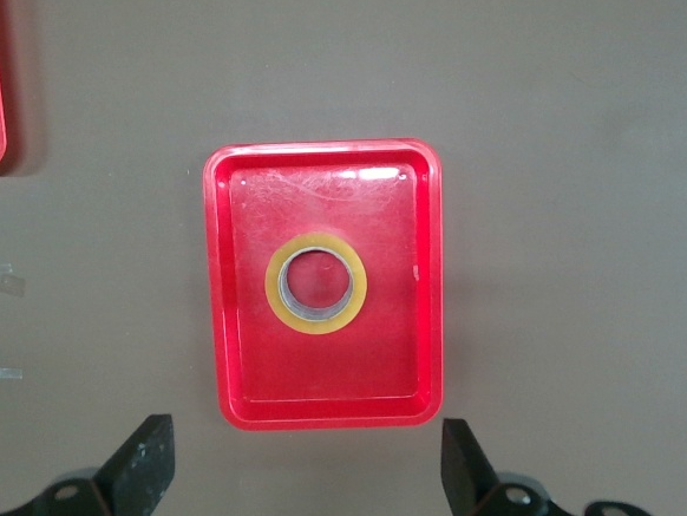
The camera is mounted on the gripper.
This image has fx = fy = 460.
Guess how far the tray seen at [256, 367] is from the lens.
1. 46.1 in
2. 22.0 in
2
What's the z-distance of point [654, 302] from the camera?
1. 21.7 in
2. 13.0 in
1
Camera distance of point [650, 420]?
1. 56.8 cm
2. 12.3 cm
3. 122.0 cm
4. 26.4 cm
1
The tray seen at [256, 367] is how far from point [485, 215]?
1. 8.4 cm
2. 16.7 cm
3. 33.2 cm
3
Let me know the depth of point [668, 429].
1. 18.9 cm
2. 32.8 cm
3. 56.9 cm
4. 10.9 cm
3
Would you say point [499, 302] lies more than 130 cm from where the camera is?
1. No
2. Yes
1
